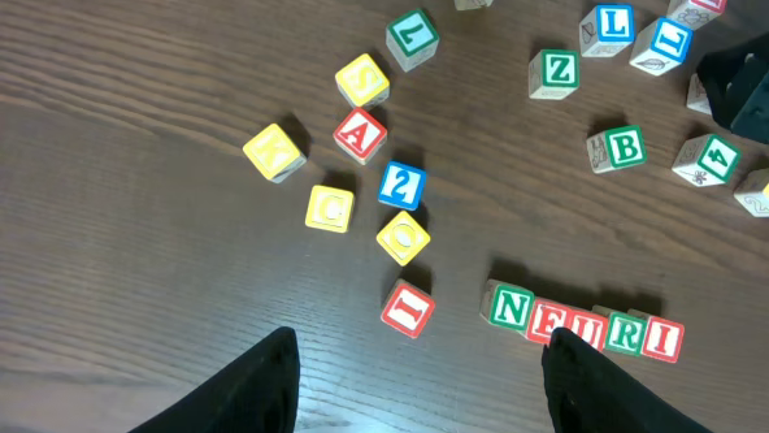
1. If the yellowish block seen at [361, 81] stays put and the cube seen at [555, 65] is nudged so they separate, which way is the cube seen at [555, 65] nudged, right or left, as the camera sees it? Format: JSON
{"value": "right"}
2. The cube seen at [555, 65] lands on which side, left or right, if the image is flipped side-to-side? Format: JSON
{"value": "left"}
3. Suppose a haze effect is added that grows stronger toward the bottom of the picture; which of the yellowish block seen at [361, 81] or the yellow-faced block seen at [403, 237] looks hazier? Format: JSON
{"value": "the yellow-faced block"}
4. Scanning the photo from top to bottom, do you reach the cube seen at [555, 65] after the yellow-faced block seen at [403, 237]? Format: JSON
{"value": "no"}
